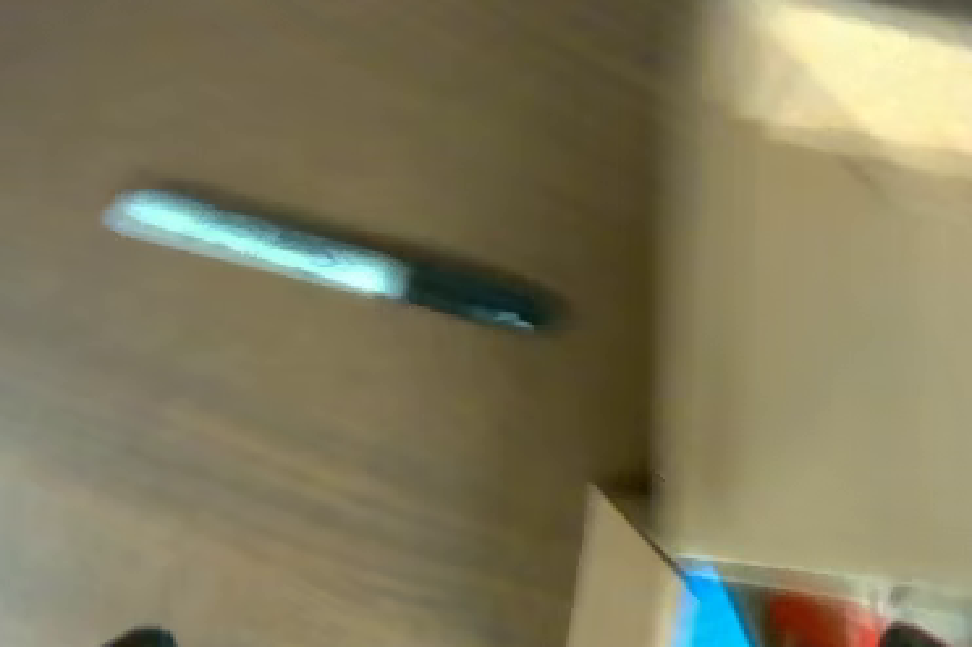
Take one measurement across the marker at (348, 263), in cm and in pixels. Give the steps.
Real size ≈ 14.6 cm
Edges: (110, 204), (555, 315)
Size in pixels = √((555 - 110)² + (315 - 204)²) = 459 px
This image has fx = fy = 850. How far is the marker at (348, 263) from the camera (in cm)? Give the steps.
Depth = focal length · real size / size in pixels = 850 · 14.6 / 459 = 27.0 cm
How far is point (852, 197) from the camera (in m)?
0.238
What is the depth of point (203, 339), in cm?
27.2
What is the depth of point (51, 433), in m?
0.269
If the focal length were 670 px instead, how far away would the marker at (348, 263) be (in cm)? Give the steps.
Depth = focal length · real size / size in pixels = 670 · 14.6 / 459 = 21.3 cm
